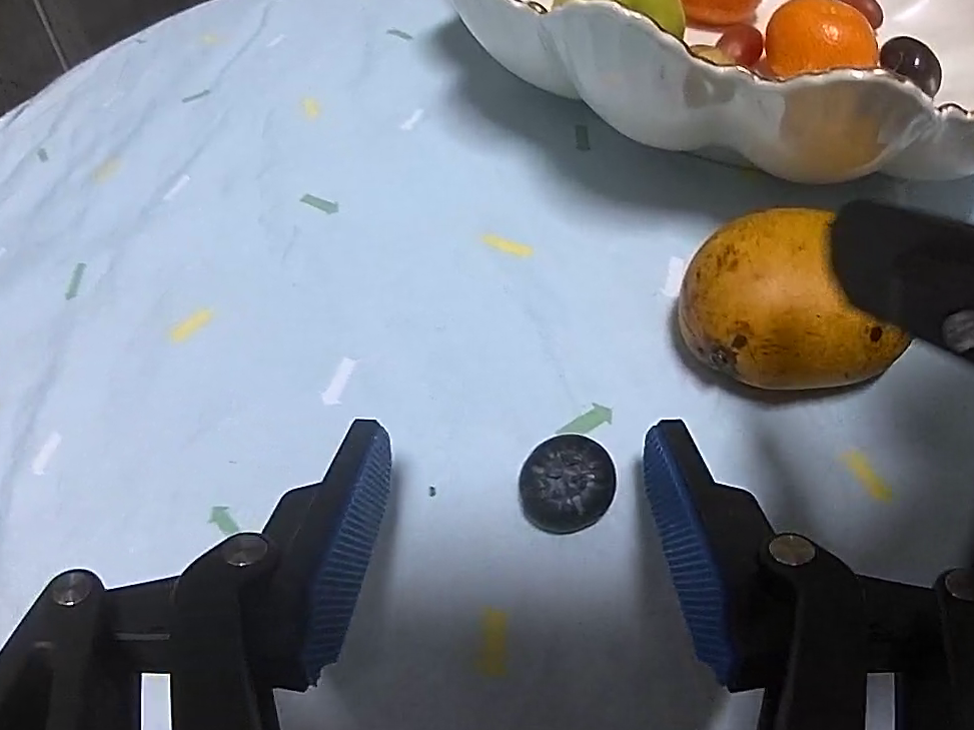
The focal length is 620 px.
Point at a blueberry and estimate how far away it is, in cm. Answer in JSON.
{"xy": [567, 485], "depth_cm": 12.5}
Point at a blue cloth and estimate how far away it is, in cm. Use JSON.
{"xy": [224, 237], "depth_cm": 19.2}
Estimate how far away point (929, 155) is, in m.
0.143
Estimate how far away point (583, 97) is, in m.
0.175
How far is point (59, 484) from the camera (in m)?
0.132
